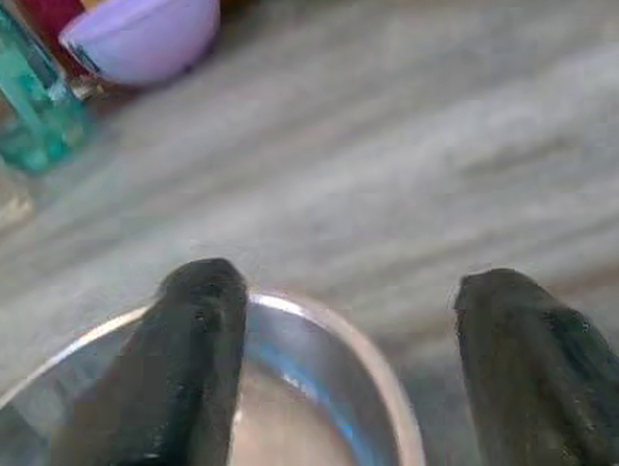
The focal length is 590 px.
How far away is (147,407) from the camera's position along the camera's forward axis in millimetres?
61

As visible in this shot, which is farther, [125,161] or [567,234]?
[125,161]

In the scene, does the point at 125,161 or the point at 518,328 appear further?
the point at 125,161

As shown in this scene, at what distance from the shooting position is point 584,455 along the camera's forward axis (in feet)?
0.20

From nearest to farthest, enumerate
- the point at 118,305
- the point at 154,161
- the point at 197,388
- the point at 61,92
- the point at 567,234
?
the point at 197,388 < the point at 567,234 < the point at 118,305 < the point at 154,161 < the point at 61,92

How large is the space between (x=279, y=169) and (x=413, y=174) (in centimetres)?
6.6

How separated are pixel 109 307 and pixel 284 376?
0.290ft

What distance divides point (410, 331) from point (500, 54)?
145mm

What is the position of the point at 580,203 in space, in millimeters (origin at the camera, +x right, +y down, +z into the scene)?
(75, -8, 162)

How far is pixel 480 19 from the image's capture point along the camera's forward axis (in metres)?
0.28

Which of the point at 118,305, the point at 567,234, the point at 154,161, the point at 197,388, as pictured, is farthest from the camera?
the point at 154,161

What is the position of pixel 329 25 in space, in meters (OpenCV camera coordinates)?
(0.012, -0.125, 0.359)

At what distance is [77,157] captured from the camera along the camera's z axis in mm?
360

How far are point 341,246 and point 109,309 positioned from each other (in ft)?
0.31

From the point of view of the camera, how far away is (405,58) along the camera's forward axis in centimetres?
28.0

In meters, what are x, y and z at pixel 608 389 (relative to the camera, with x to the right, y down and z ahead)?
(0.033, 0.018, 0.065)

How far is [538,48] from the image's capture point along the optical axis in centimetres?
23.4

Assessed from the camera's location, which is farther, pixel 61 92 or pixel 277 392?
pixel 61 92

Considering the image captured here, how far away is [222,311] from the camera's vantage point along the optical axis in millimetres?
79

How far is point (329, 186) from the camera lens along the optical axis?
223 mm

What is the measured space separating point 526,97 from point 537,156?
0.117ft

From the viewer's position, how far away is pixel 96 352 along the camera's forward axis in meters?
0.19

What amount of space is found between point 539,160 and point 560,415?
0.13m
